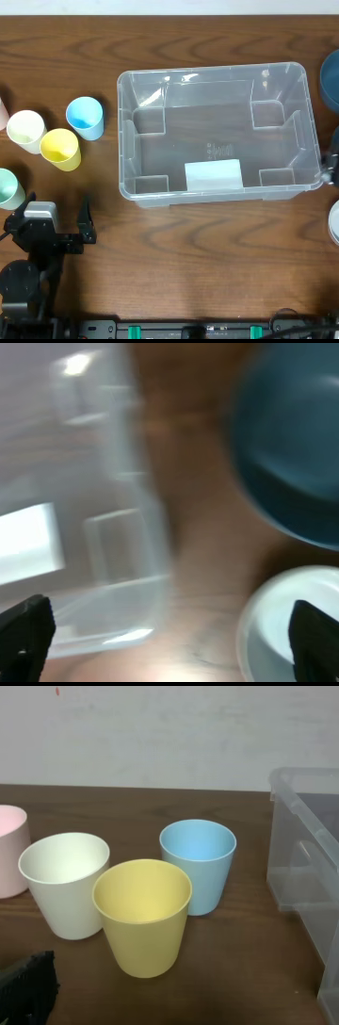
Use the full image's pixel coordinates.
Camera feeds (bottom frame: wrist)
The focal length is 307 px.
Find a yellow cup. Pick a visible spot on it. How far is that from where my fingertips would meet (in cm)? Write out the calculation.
Where the fingertips would meet: at (193, 964), depth ≈ 9.5 cm
Yellow cup: at (143, 912), depth ≈ 29.0 cm
Forward = object depth − fingertip depth = 29.0 − 9.5 = 19.5 cm
Right of the fingertips ≈ -4.9 cm
Down from the fingertips ≈ 2.0 cm
Total distance = √(forward² + right² + down²) = √(19.5² + (-4.9)² + 2.0²) = 20.2 cm
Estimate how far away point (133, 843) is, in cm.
44.3
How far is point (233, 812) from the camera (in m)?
0.536
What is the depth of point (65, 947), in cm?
29.3
